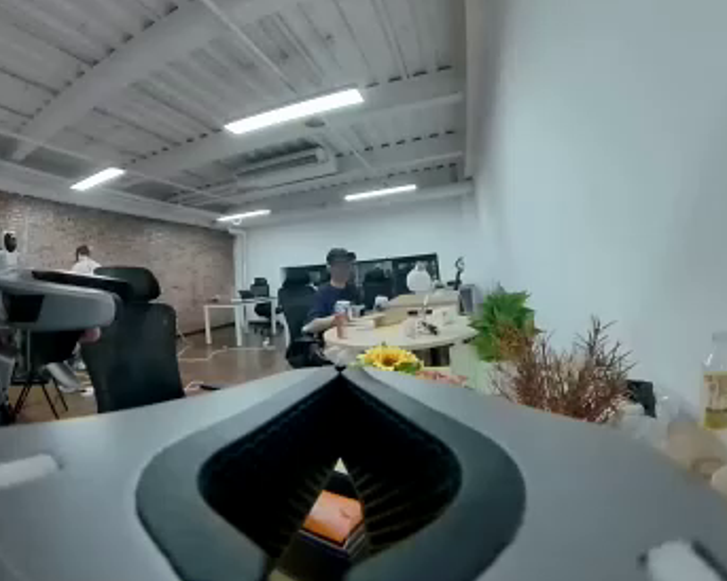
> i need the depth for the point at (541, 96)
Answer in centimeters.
111.2
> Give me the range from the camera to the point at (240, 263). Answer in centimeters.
560.2
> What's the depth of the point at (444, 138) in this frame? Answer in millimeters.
4236
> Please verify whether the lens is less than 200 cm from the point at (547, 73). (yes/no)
yes
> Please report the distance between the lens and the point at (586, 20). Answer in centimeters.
56.8
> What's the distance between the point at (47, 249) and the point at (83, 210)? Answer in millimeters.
865
